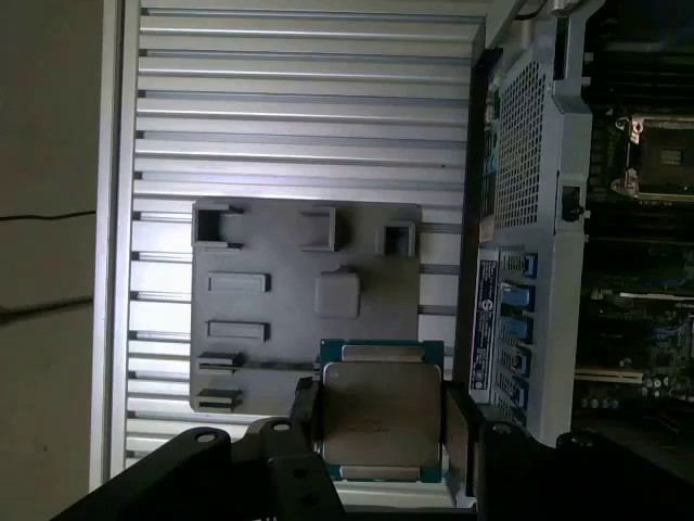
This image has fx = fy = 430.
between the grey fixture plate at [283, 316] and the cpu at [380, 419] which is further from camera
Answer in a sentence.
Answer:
Between the grey fixture plate at [283, 316] and the cpu at [380, 419], the object deeper in the scene is the grey fixture plate.
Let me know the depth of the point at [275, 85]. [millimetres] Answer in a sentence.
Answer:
The point at [275, 85] lies at roughly 413 millimetres from the camera.
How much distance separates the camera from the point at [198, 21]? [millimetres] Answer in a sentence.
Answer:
The point at [198, 21] has a depth from the camera of 415 millimetres.
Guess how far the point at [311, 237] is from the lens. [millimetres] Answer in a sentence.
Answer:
The camera's distance to the point at [311, 237] comes out to 410 millimetres.
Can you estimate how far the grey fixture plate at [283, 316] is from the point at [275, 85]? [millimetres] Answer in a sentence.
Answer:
The distance from the point at [275, 85] to the grey fixture plate at [283, 316] is 223 millimetres.
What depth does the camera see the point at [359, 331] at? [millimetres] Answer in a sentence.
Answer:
The distance from the camera to the point at [359, 331] is 412 millimetres.
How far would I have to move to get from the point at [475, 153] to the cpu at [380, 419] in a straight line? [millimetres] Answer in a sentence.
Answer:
As the crow flies, the point at [475, 153] to the cpu at [380, 419] is 304 millimetres.
